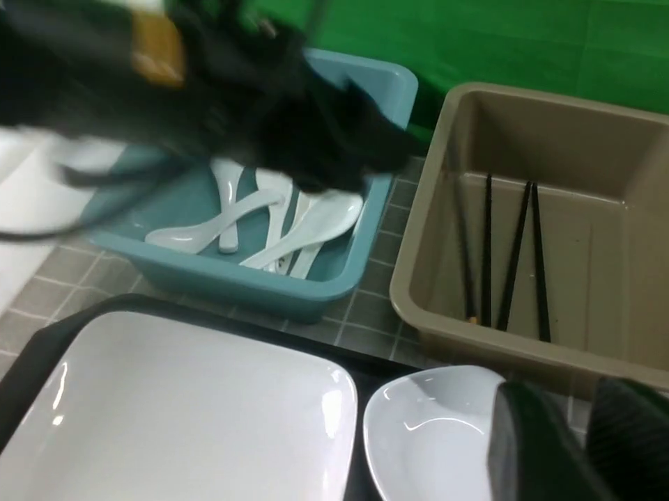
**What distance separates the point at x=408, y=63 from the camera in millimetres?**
Its depth is about 636 millimeters.

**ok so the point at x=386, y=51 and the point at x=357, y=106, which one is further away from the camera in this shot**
The point at x=386, y=51, it's more distant.

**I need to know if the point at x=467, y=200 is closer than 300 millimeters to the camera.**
no

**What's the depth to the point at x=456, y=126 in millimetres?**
Roughly 611 millimeters from the viewpoint.

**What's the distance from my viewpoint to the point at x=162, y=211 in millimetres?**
It's roughly 601 millimeters from the lens.

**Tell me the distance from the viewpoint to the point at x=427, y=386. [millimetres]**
Roughly 480 millimeters from the viewpoint.

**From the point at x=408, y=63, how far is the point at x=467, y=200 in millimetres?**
My estimate is 150 millimeters.

